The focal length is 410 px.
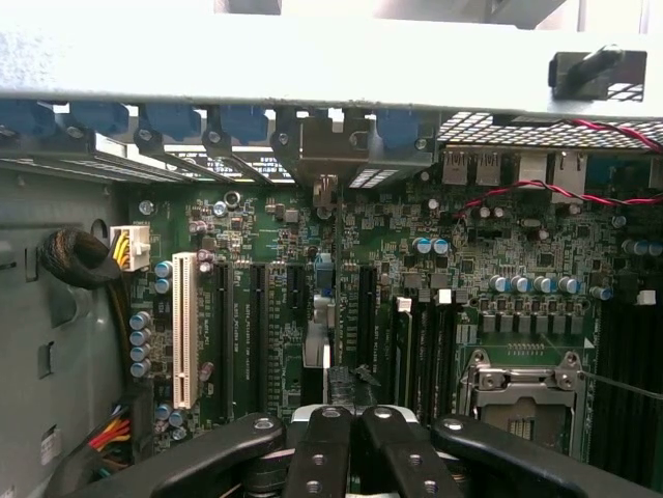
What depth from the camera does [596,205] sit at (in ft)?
0.765

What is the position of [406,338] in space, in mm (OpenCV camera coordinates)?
(40, 45, 215)

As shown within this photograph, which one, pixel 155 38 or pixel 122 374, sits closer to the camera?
pixel 155 38

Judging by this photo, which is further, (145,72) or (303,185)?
(303,185)

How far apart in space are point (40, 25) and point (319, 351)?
0.432ft

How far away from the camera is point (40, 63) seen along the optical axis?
3.06 inches

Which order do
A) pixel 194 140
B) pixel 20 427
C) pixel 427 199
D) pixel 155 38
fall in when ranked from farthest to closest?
pixel 427 199
pixel 20 427
pixel 194 140
pixel 155 38

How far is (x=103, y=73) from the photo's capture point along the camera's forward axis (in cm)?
7.8

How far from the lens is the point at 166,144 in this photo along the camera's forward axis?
0.121 metres

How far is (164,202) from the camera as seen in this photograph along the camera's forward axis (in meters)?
0.228

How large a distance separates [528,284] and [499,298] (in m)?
0.018

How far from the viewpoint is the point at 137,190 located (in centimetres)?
22.7

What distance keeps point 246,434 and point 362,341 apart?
14.8cm

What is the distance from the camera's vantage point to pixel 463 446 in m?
0.091

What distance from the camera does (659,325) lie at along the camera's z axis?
236mm

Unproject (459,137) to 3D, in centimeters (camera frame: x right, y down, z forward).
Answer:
(5.7, -5.2, 18.1)

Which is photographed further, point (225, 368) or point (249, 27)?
point (225, 368)

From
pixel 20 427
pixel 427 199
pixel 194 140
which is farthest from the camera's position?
pixel 427 199

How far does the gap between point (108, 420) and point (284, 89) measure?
7.95 inches

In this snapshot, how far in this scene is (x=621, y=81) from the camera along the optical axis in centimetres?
8.1

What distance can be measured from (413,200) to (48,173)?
0.577 ft

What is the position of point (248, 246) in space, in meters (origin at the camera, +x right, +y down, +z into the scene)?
(-0.047, -0.004, 0.231)

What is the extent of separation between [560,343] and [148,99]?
249mm
